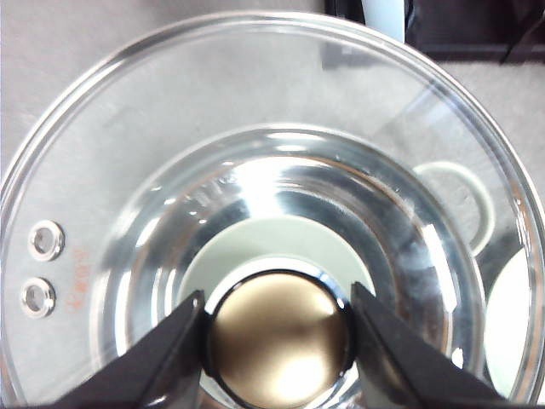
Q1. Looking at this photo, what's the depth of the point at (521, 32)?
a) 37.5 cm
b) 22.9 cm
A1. a

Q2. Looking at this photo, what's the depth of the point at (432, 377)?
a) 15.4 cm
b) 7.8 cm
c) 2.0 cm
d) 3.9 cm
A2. b

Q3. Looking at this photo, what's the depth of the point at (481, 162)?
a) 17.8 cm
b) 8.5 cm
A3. a

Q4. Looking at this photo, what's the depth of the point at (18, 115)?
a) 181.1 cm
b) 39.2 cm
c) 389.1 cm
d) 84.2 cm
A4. b

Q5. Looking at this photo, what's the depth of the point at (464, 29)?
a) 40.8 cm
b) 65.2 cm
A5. a

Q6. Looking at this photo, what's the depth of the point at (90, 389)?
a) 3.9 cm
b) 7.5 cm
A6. b

